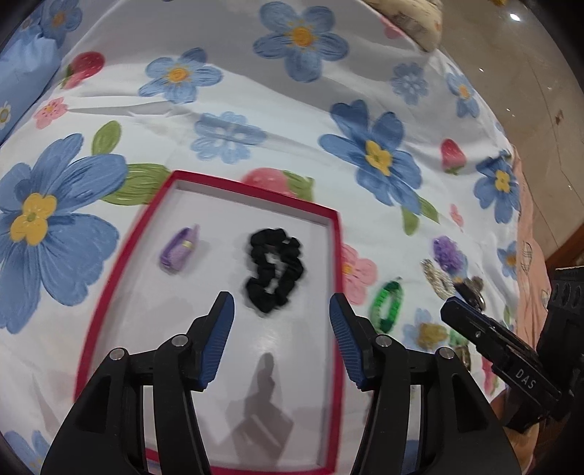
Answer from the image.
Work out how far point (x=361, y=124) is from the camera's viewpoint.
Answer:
Depth: 16.5 inches.
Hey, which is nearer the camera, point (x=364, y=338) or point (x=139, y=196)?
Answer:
I'd say point (x=364, y=338).
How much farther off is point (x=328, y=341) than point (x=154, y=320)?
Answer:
Point (x=328, y=341) sits 1.4 inches further back.
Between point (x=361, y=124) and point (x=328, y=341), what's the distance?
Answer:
They're about 16.9 inches apart.
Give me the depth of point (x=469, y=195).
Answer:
I'd say 19.7 inches.
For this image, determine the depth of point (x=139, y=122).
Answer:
Roughly 10.3 inches.
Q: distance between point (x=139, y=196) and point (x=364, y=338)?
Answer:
Around 10.2 inches.
